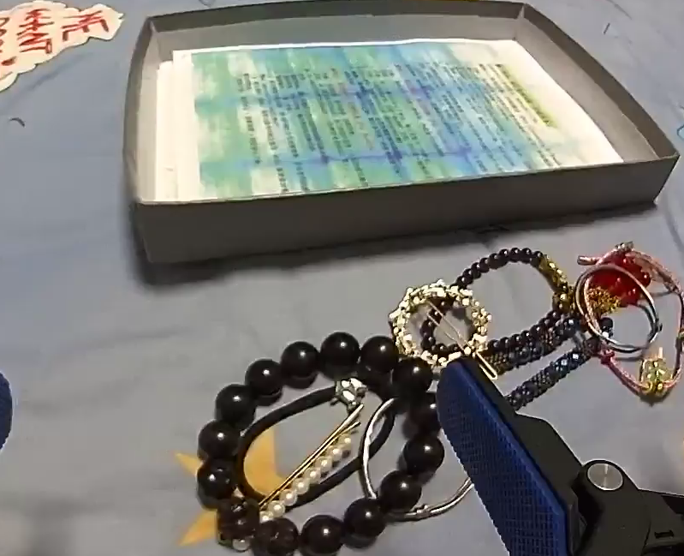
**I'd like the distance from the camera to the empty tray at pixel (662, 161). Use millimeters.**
253 millimeters

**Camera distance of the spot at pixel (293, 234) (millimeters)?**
220 millimeters

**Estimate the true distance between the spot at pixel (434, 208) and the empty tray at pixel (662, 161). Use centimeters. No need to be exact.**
15 centimeters

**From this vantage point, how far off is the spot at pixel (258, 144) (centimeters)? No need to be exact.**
28 centimeters

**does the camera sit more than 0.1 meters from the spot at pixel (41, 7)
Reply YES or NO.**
YES

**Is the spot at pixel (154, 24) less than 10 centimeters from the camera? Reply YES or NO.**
NO

